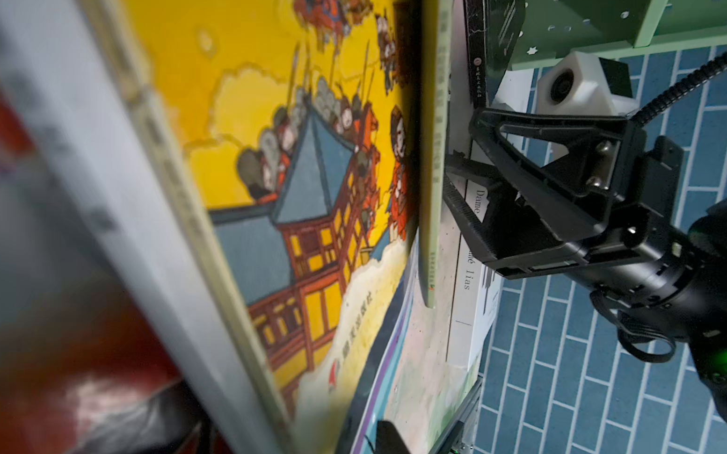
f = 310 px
How far is the point at (x=621, y=359) from where the picture was taken? Roughly is fine. Use a full sentence.
The range from the camera to the point at (x=621, y=359) is 24 inches.
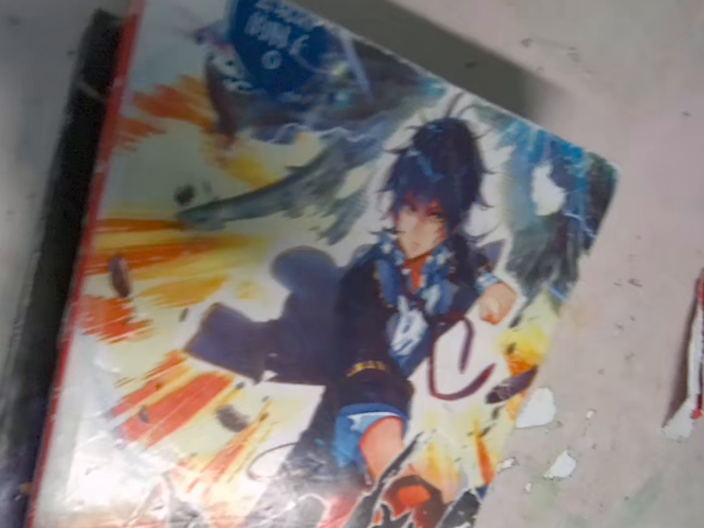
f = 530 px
How far is the point at (x=126, y=348) from where the picture was taken? Roughly is fine. Use a full sentence.
The range from the camera to the point at (x=126, y=348) is 5 inches.
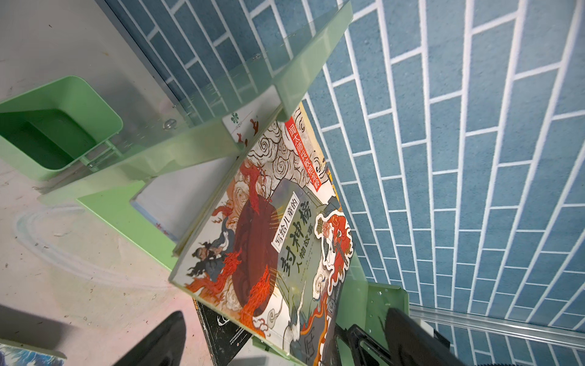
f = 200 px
How far is the point at (x=363, y=82) from where the picture was taken? Roughly is fine. Use a full sentence.
The range from the camera to the point at (x=363, y=82) is 12 inches.
